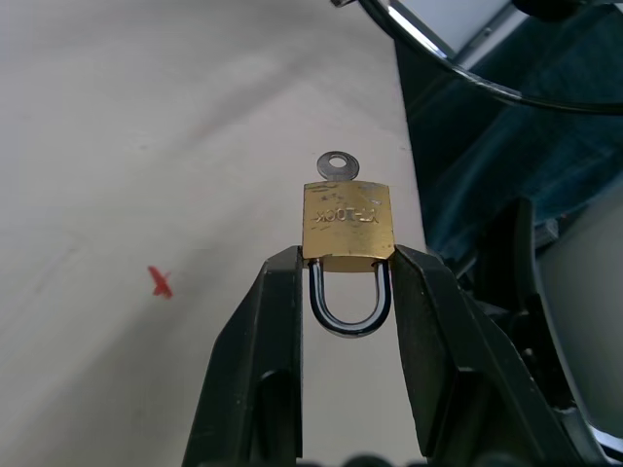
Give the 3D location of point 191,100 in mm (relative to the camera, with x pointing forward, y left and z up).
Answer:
(218, 69, 77)

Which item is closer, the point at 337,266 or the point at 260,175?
the point at 337,266

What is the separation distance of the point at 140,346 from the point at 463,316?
12.4 cm

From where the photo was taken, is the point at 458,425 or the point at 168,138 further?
the point at 168,138

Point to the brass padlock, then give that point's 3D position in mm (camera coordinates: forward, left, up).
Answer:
(348,219), at (95, -9, 4)

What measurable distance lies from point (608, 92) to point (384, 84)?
0.376 metres

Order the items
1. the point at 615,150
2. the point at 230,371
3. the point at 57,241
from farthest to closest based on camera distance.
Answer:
the point at 615,150 → the point at 57,241 → the point at 230,371

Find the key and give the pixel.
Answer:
[338,165]

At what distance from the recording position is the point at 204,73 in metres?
0.234

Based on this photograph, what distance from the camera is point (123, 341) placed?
14.3 cm

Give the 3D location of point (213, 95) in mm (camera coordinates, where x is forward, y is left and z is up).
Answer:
(229, 59, 84)

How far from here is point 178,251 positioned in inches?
6.75

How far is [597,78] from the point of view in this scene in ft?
1.691

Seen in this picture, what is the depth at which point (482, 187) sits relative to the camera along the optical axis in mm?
678

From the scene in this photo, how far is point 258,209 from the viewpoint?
205 millimetres

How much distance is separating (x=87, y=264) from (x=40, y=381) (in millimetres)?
45

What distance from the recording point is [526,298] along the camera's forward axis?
1.160 ft

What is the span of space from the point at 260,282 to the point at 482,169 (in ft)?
2.208

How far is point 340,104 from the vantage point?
29.5cm
